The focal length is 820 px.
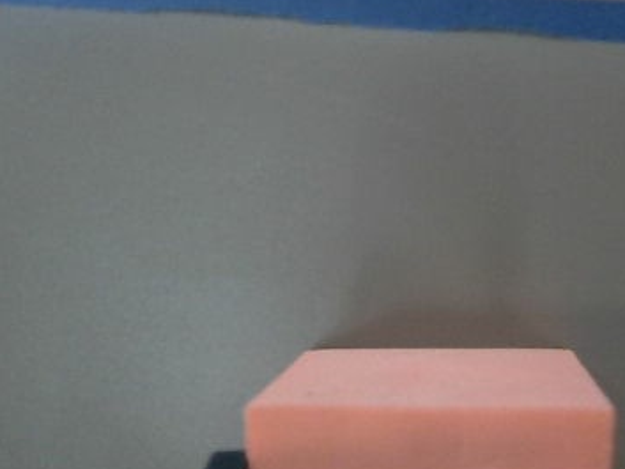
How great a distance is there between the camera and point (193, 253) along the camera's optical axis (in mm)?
204

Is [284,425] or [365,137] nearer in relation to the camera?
[284,425]

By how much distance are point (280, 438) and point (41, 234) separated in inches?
3.76

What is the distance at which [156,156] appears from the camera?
0.671ft

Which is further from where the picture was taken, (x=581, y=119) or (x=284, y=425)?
(x=581, y=119)

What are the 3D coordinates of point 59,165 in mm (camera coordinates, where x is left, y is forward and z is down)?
(63, 209, -17)

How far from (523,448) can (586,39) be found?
9.7 cm

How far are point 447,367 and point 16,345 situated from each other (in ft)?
0.357

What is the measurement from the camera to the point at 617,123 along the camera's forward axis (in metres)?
0.184

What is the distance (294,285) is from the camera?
19.9 cm

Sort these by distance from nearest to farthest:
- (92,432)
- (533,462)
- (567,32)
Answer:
1. (533,462)
2. (567,32)
3. (92,432)

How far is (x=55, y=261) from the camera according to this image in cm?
21.0

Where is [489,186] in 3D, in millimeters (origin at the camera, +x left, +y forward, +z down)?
(-41, 190, -11)

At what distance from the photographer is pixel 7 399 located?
21.4 cm

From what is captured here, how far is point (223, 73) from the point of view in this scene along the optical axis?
0.201 meters

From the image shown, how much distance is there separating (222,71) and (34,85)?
4.8 centimetres

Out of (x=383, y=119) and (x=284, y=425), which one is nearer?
(x=284, y=425)

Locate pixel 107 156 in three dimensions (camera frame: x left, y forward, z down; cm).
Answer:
(5.0, 20.7, -1.9)

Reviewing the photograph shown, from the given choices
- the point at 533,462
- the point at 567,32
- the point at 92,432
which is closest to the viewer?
the point at 533,462

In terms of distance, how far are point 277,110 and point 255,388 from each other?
6.7cm

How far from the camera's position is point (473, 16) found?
0.189 metres

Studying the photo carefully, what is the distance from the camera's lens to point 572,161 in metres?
0.186

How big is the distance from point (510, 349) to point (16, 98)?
0.447 feet
